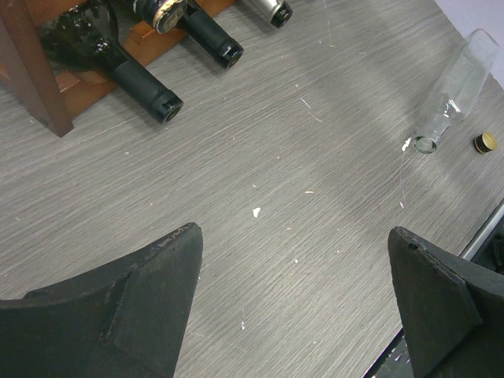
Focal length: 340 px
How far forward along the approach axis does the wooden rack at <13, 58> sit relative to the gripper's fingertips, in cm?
11.7
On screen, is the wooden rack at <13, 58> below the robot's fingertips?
No
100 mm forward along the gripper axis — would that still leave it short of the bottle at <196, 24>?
Yes
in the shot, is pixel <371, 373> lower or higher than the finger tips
Lower
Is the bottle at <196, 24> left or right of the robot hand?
left
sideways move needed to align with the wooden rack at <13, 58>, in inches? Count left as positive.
+6.9
